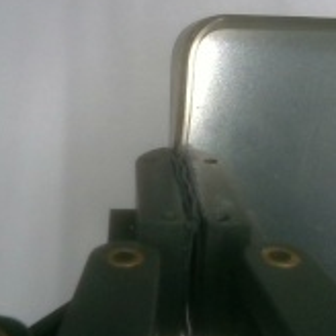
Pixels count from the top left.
Tell me whether pixel (179,89) is closer to the camera than pixel (13,33). Reply YES or NO.
YES
Of the two, pixel (15,119) and pixel (216,187), which is closest to the camera?
pixel (216,187)
Would pixel (83,56) be farther from the viewpoint than pixel (195,256)? Reply YES or NO.
YES
